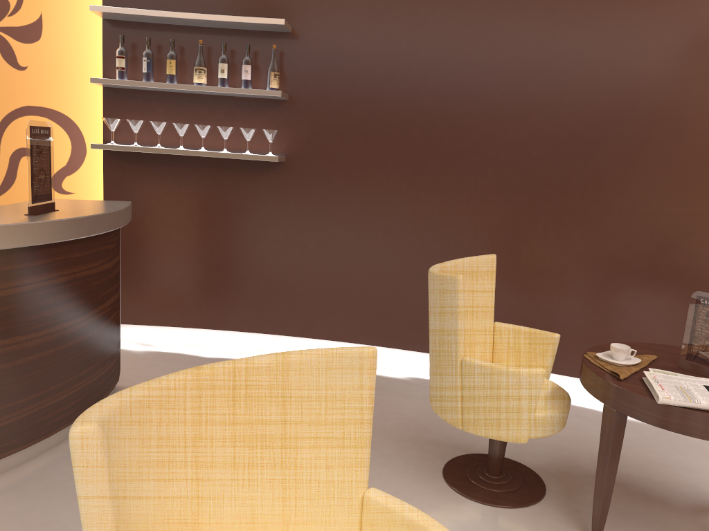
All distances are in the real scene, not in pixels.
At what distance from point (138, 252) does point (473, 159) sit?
247 centimetres

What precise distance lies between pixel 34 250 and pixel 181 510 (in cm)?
175

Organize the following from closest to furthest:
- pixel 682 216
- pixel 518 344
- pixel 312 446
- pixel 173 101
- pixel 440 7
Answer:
pixel 312 446 < pixel 518 344 < pixel 682 216 < pixel 440 7 < pixel 173 101

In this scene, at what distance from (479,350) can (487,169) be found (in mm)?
1463

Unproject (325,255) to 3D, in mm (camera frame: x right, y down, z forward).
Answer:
(-206, -72, 4405)

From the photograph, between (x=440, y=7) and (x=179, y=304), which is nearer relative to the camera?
(x=440, y=7)

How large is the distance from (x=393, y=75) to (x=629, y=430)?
2655 mm

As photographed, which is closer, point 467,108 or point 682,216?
point 682,216

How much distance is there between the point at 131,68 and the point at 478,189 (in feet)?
8.23

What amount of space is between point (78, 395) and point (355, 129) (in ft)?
7.90

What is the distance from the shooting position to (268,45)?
419 cm

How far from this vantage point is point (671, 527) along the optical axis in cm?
261

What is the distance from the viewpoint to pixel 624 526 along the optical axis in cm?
259

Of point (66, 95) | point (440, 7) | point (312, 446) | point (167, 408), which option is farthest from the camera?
point (66, 95)

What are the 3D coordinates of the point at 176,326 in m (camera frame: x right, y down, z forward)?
(-1.33, 0.46, 4.57)

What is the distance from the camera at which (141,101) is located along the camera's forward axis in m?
4.27

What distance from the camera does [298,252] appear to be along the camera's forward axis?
4.43 meters

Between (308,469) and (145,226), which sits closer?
(308,469)

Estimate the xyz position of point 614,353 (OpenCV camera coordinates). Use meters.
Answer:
(1.08, 0.37, 2.56)

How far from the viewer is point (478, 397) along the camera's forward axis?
2.51 metres

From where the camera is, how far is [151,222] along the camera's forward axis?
14.5ft

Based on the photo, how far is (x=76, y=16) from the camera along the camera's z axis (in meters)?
4.79

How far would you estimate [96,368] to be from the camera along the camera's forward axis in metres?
3.14
